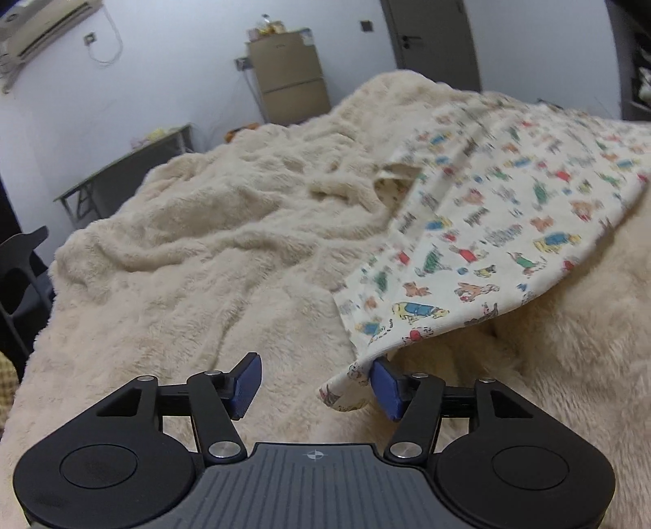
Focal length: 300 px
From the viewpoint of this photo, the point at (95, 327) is 405 millimeters away.
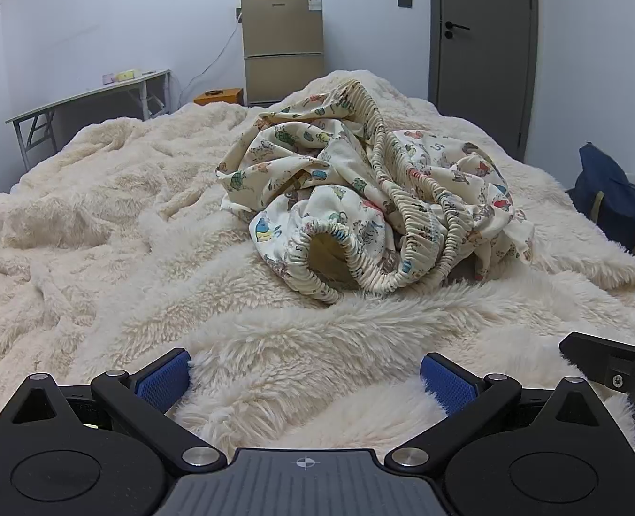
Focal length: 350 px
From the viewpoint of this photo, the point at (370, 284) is 185 millimeters away.
